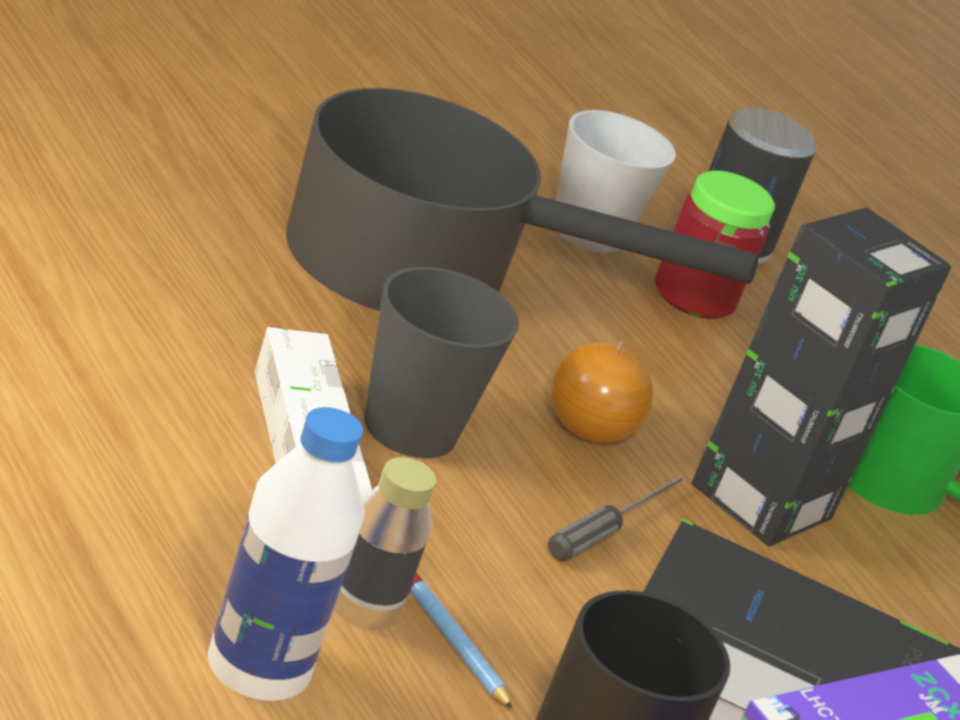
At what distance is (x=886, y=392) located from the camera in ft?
4.605

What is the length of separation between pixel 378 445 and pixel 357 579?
184 millimetres

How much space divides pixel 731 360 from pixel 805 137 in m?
0.219

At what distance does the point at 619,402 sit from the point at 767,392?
3.93 inches

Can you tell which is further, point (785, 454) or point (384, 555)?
point (785, 454)

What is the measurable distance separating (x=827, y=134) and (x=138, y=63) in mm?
668

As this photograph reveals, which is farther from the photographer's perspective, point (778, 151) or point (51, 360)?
point (778, 151)

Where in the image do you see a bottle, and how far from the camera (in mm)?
[291,562], 1106 mm

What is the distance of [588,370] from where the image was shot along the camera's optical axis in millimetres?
1428

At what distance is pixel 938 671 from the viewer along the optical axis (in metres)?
0.995

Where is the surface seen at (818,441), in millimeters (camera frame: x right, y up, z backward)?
(217, -52, -1372)

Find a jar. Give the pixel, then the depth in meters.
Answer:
(722, 221), 1.603 meters

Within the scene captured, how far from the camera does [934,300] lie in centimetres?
137.1

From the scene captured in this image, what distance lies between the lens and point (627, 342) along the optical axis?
1.587m

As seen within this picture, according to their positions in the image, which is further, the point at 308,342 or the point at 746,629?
the point at 308,342

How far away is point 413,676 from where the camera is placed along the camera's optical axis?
120.8 centimetres

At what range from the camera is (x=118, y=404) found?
134.0 centimetres

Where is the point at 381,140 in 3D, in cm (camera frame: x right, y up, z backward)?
(-7.5, 16.6, -162.5)

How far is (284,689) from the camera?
1156mm
